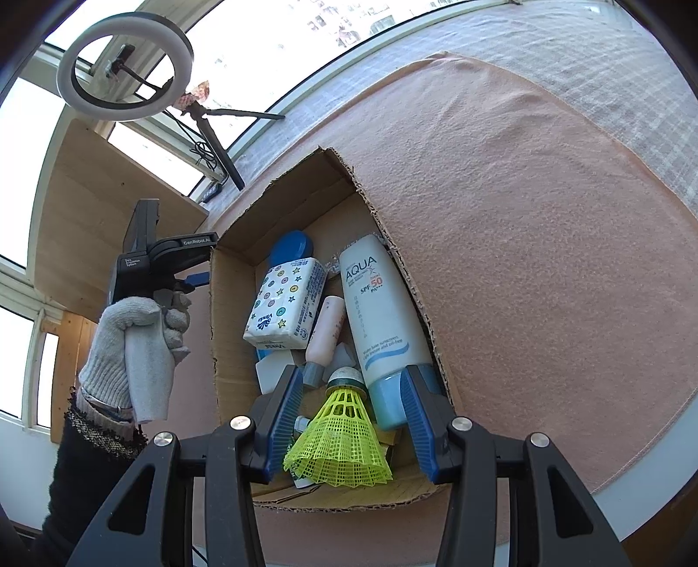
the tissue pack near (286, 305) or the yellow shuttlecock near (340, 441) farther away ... the tissue pack
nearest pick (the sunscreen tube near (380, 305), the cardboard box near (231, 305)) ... the sunscreen tube
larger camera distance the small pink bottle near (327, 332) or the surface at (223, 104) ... the surface at (223, 104)
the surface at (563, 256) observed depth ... 14.4 cm
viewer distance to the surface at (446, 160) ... 21.7 cm
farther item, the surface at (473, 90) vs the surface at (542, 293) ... the surface at (473, 90)
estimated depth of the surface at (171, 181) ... 50.4 cm
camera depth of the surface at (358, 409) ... 15.3 cm
